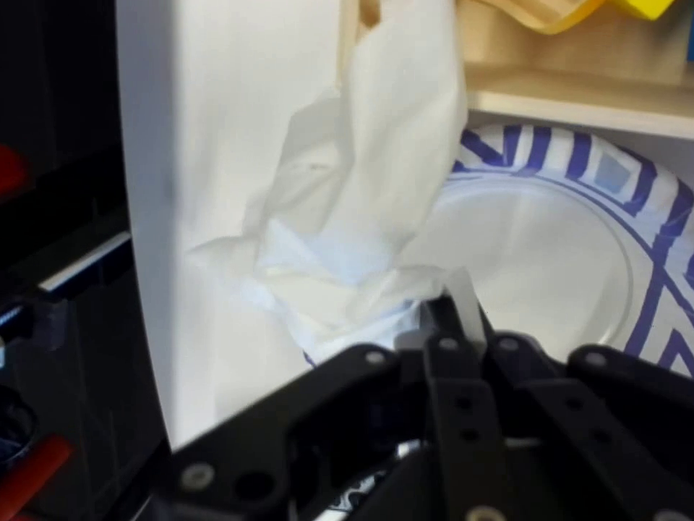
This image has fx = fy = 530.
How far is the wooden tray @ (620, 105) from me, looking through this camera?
Close to 0.146 metres.
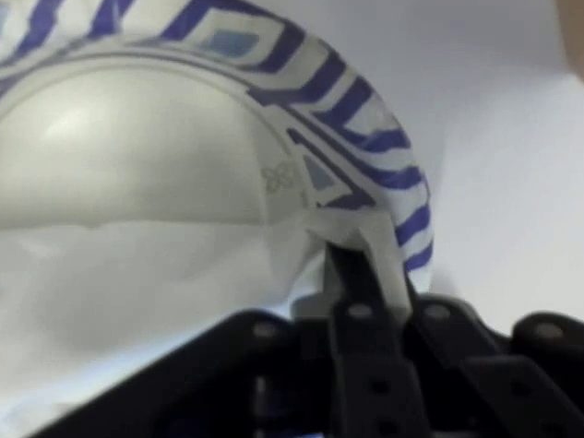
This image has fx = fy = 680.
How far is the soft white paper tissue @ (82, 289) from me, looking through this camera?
Close to 0.173 metres.
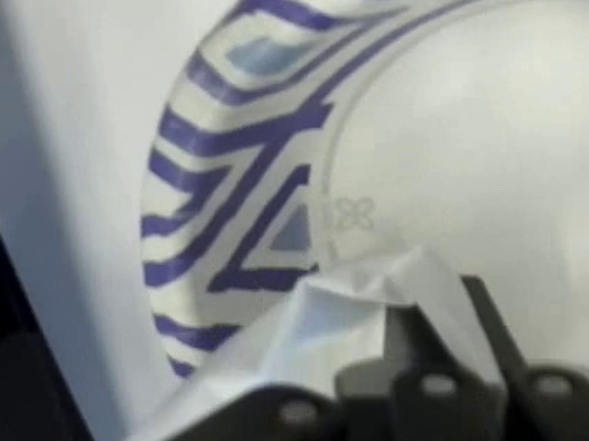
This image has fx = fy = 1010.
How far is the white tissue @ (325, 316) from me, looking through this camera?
Close to 0.165 metres.
